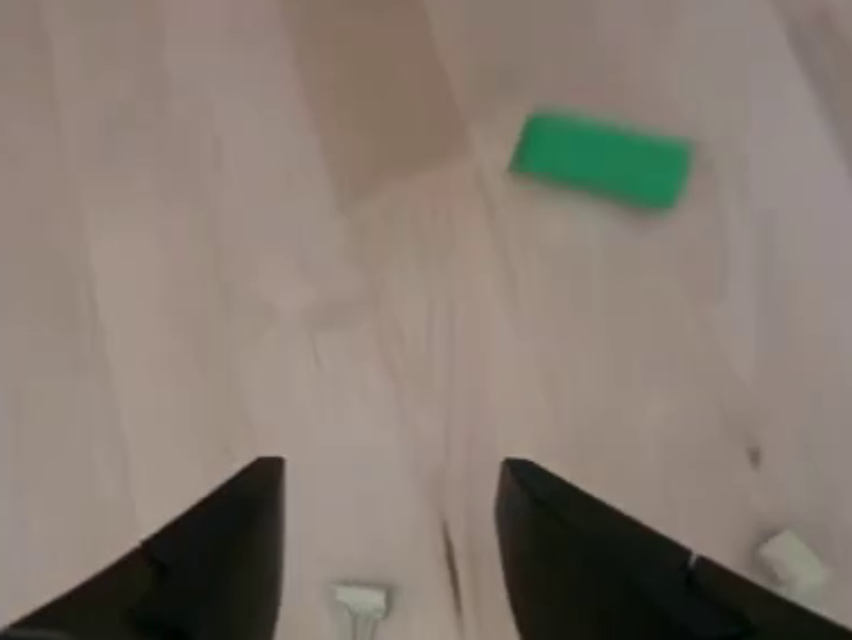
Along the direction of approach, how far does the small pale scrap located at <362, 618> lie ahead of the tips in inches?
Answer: around 3 inches
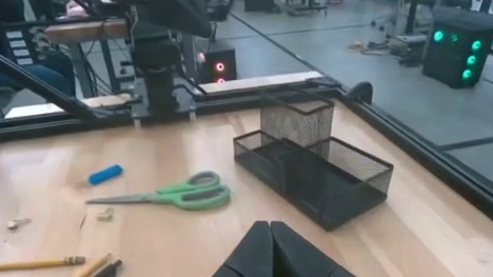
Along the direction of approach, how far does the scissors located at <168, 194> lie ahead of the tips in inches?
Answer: around 13 inches
